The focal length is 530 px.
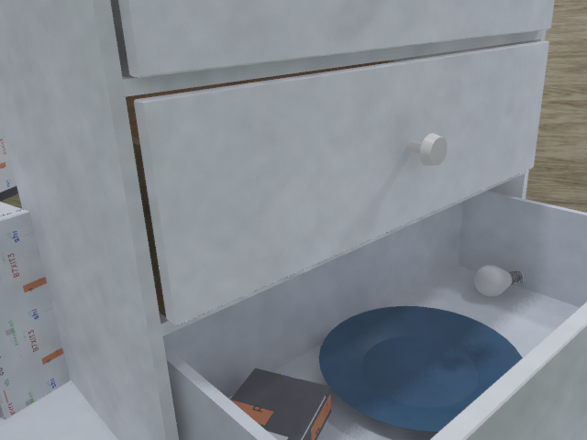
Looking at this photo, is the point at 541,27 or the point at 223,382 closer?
the point at 223,382

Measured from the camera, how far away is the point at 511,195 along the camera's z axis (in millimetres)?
668

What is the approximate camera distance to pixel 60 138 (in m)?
0.37

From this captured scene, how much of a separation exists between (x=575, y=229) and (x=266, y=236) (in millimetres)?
411

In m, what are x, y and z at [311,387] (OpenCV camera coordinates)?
(0.016, 0.148, 0.468)

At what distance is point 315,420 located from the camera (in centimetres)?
43.9

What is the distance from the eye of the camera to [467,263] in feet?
2.39

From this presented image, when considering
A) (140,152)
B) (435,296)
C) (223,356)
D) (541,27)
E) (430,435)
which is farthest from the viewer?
(435,296)

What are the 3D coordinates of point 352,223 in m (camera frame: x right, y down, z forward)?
(0.048, 0.003, 0.432)

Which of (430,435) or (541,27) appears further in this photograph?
(541,27)

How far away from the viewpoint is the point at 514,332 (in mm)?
584

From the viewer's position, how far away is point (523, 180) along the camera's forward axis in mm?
650

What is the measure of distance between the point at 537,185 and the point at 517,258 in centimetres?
185.7

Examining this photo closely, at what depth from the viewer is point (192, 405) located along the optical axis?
36.2 cm

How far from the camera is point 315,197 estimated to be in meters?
0.40

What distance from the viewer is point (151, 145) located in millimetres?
298

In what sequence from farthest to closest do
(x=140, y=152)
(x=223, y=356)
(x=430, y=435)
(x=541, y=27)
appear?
(x=541, y=27) → (x=223, y=356) → (x=430, y=435) → (x=140, y=152)

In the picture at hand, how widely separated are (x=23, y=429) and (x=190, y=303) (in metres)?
0.28

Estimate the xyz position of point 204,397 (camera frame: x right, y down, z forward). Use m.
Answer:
(-0.057, 0.114, 0.341)

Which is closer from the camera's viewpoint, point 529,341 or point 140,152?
point 140,152

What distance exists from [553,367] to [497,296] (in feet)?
1.14

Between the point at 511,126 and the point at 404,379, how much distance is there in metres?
0.29

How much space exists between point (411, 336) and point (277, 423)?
0.686 ft
